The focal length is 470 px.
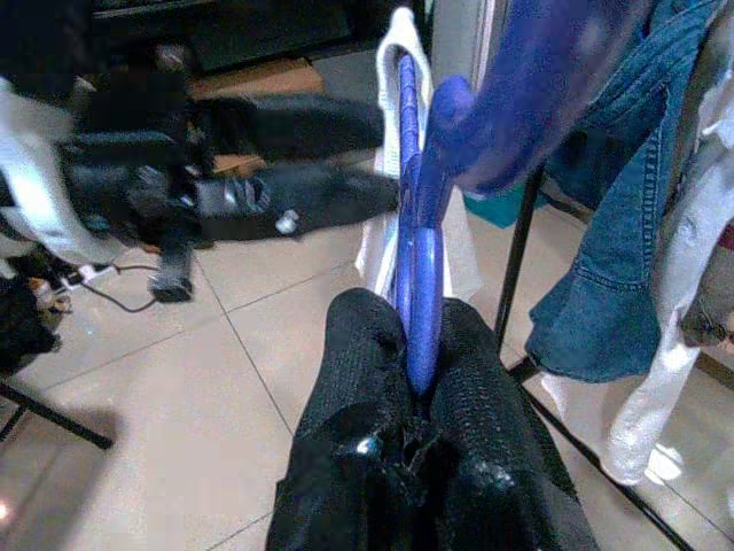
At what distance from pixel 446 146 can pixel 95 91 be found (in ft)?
0.432

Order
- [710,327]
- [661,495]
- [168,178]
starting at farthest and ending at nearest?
1. [661,495]
2. [710,327]
3. [168,178]

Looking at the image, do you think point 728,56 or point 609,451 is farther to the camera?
point 609,451

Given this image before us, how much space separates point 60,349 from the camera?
120.0 centimetres

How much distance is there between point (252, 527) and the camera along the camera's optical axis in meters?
0.810

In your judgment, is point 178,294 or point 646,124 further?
point 646,124

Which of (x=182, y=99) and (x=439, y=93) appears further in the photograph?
(x=182, y=99)

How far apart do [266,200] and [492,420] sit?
105 mm

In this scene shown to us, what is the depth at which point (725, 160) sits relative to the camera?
37.0 centimetres

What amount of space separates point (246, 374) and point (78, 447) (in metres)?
0.360

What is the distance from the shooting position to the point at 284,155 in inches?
7.10

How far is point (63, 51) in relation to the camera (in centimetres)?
11.3

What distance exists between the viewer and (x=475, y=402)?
0.212ft

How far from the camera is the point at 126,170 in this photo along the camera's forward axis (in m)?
0.136

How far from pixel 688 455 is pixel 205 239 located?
107.0 cm

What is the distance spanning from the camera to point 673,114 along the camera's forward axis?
353 mm

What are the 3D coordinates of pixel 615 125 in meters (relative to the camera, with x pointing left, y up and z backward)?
(-0.223, 0.128, -0.412)

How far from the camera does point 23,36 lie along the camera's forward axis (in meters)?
0.110

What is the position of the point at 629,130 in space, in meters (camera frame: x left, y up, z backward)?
(-0.231, 0.122, -0.404)

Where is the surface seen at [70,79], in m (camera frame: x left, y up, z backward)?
(0.075, 0.048, -0.118)

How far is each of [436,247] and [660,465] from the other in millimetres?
1050

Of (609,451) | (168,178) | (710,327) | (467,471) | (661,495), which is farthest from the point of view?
(661,495)

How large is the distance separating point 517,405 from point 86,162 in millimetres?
133
